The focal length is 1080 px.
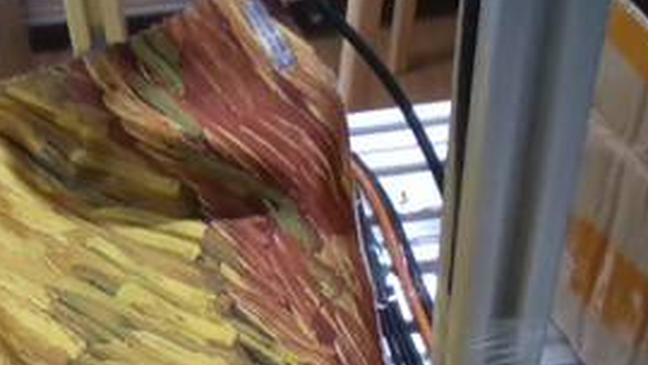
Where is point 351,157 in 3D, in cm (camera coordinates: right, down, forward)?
(1.5, -1.4, 61.3)

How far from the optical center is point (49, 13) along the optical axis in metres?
2.154

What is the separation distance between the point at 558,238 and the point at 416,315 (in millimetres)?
249

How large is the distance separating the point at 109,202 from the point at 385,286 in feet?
0.567

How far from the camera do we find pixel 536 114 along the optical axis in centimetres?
29.8

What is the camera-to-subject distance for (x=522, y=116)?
29.9 centimetres

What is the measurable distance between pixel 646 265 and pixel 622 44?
0.096 meters

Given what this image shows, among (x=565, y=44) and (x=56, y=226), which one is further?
(x=56, y=226)

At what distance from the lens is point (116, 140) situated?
616 mm

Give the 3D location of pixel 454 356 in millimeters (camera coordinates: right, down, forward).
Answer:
(44, 59, 375)

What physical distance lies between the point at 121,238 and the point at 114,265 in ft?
0.075

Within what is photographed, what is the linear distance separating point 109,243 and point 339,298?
5.37 inches

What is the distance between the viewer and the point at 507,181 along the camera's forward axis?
31.4 cm

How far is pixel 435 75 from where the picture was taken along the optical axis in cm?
217.8

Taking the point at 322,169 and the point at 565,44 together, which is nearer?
the point at 565,44

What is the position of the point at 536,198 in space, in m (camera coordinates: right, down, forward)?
(0.060, 0.005, 0.319)

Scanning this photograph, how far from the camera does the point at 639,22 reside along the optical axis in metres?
0.439

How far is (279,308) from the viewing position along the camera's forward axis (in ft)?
1.894

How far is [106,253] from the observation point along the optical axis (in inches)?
23.74

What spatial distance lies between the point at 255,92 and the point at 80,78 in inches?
4.00
